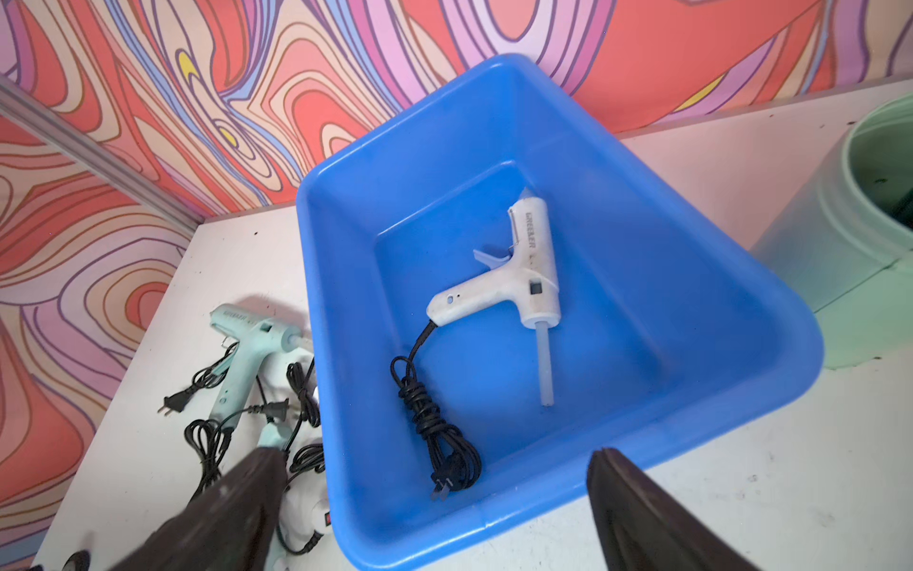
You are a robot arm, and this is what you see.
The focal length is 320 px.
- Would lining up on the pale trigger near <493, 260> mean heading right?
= yes
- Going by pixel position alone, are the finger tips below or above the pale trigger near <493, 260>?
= below
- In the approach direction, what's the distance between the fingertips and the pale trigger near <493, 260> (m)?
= 0.290
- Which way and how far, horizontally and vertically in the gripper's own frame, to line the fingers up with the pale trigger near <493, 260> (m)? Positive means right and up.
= (0.059, -0.057)
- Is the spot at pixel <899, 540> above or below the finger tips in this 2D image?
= below
